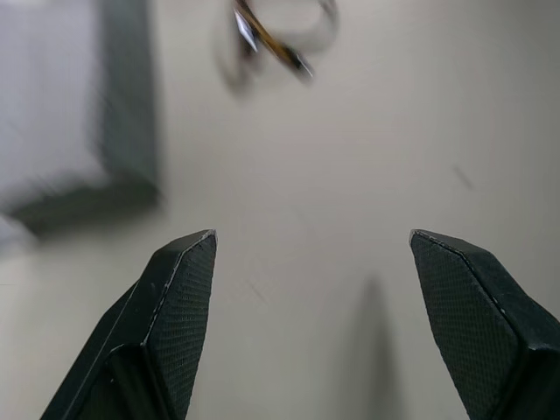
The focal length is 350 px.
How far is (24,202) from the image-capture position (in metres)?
0.141

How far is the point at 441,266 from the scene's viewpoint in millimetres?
83

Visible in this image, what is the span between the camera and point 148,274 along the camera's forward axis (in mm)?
70

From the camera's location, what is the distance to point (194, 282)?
84mm

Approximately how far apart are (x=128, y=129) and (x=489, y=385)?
0.146m

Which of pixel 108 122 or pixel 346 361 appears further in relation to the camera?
pixel 108 122

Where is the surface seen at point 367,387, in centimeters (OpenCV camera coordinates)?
(2.6, 5.2, 10.1)

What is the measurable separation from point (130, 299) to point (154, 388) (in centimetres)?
1.7

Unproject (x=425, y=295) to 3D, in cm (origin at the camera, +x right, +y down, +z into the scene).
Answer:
(3.9, 2.2, 9.2)

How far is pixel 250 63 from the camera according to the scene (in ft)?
0.482

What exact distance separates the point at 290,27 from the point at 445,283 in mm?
123

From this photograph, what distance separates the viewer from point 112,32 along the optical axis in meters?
0.163

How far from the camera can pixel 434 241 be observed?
8.8 centimetres

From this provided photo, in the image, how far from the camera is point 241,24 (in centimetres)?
15.4

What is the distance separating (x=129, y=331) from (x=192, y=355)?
2.3 cm

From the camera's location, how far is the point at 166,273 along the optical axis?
70 millimetres

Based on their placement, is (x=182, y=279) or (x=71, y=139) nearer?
(x=182, y=279)

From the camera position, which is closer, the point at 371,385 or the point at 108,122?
the point at 371,385

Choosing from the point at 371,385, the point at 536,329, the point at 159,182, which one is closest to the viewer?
the point at 536,329

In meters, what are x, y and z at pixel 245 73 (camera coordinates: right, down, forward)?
(-0.014, -0.058, 0.146)

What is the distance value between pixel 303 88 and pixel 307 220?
2.27 inches

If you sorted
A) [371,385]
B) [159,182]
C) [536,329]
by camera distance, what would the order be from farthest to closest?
[159,182] > [371,385] > [536,329]
